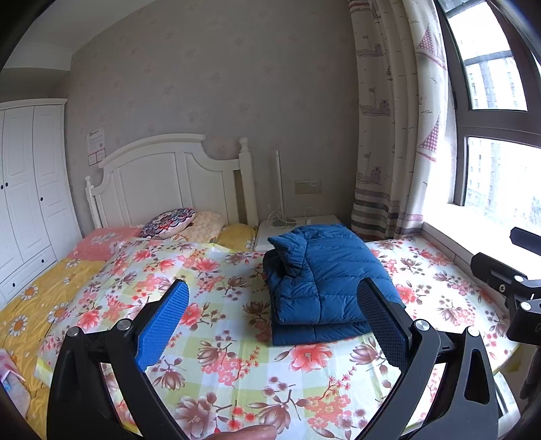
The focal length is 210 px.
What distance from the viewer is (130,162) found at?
1228 millimetres

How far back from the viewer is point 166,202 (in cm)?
134.1

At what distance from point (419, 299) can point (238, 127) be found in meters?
1.27

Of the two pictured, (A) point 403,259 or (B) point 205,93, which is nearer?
(A) point 403,259

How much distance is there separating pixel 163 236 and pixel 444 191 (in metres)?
1.52

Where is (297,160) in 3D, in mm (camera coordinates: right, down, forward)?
(144, -402, 1256)

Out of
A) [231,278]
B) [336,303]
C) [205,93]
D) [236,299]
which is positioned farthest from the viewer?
[205,93]

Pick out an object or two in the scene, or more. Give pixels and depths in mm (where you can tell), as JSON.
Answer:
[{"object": "white wardrobe", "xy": [26, 189]}, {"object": "bed", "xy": [220, 342], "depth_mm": 366}, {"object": "white headboard", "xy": [162, 179], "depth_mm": 1282}, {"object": "pale patterned wall", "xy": [220, 84], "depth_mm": 1095}]

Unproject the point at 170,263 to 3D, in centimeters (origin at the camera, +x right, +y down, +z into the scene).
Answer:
(-31.0, 11.4, 56.3)

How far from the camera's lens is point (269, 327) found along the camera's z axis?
1.309ft

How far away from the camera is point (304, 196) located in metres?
1.33

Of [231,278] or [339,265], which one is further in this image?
[231,278]

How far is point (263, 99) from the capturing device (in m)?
1.13

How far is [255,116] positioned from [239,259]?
36.82 inches

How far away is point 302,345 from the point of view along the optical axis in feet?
1.14

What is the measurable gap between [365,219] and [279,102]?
2.856 ft

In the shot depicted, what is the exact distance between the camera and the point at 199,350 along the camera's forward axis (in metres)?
0.34

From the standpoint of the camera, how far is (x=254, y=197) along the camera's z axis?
131.1cm
